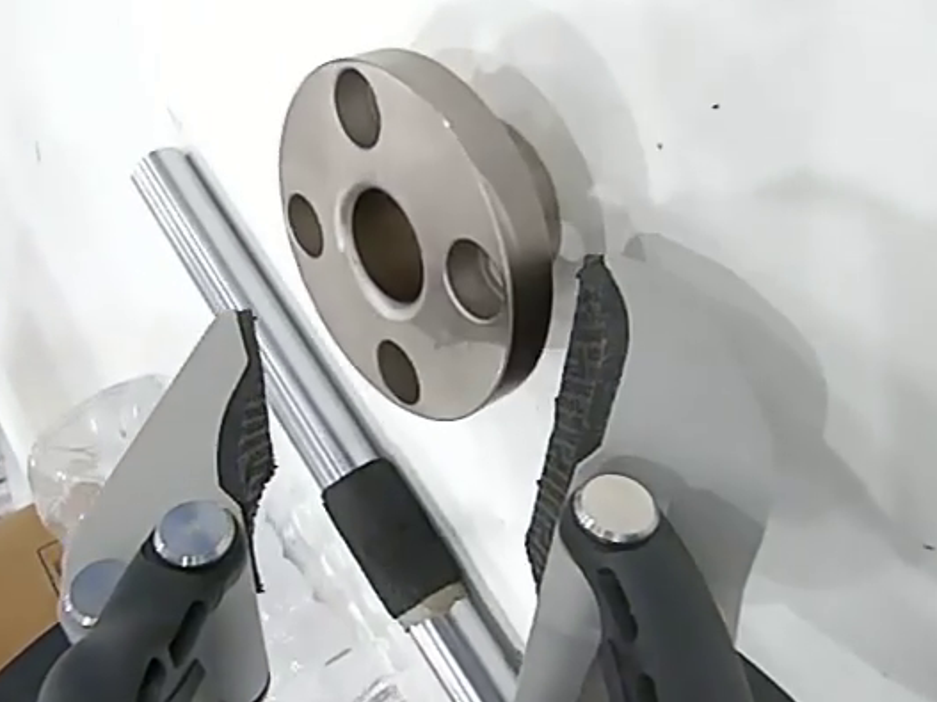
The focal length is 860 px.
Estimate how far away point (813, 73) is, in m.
0.087
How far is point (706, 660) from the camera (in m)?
0.071
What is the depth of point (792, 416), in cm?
10.5
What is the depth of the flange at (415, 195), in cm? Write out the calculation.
Physical size ≈ 5.1 cm
Edge pixels: (368, 54), (486, 408)
Size in the image = √((486 - 368)² + (408 - 54)²) = 373 px
Depth = focal length · physical size / size in the image = 860 · 5.1 / 373 = 11.8 cm
